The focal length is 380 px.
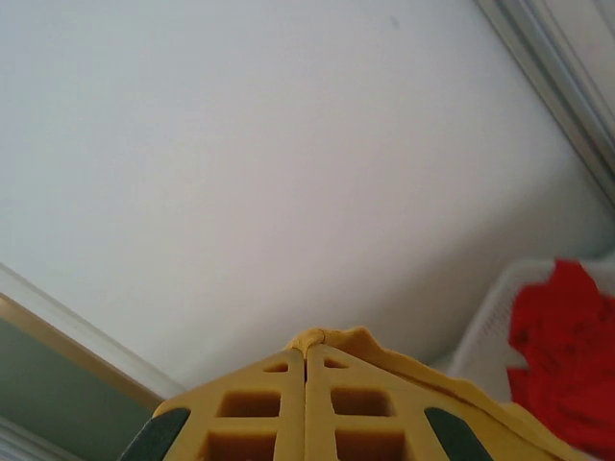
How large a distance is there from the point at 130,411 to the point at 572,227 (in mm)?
1032

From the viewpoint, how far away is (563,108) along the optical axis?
527mm

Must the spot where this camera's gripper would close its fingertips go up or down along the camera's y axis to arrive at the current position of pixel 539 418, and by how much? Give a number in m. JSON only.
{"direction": "down", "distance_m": 0.203}

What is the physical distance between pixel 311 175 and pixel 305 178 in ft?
0.042

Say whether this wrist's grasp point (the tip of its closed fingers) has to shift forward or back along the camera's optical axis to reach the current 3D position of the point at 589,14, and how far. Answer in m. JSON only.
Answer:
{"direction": "forward", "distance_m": 0.284}

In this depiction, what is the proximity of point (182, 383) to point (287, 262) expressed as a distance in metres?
0.412

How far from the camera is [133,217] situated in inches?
26.99

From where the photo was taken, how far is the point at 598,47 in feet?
1.315

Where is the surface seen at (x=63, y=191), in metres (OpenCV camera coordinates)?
(-0.427, -0.065, 0.665)

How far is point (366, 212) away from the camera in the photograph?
2.214 feet

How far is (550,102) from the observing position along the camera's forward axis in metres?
0.530

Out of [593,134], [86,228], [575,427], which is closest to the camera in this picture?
[575,427]

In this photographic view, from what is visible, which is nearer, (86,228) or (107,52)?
(107,52)

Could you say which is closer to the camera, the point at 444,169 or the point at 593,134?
the point at 593,134

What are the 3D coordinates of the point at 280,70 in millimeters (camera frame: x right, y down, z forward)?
(-38, -241, 578)

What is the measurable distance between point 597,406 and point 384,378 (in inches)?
20.87

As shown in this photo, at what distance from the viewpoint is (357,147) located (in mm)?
626

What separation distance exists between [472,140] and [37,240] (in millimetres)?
803

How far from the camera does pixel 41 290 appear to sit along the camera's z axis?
2.496 feet

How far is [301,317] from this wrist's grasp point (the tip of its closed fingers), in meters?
0.698

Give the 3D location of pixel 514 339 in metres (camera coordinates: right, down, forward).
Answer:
(0.331, 0.176, 0.595)

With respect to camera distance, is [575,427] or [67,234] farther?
[67,234]

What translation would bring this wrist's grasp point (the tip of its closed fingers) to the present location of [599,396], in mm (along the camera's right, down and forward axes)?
(358, 171, 365)

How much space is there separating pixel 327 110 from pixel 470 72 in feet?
0.739

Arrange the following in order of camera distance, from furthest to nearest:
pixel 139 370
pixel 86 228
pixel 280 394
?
pixel 139 370 → pixel 86 228 → pixel 280 394

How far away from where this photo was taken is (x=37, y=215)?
2.252 feet

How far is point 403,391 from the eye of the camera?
0.070m
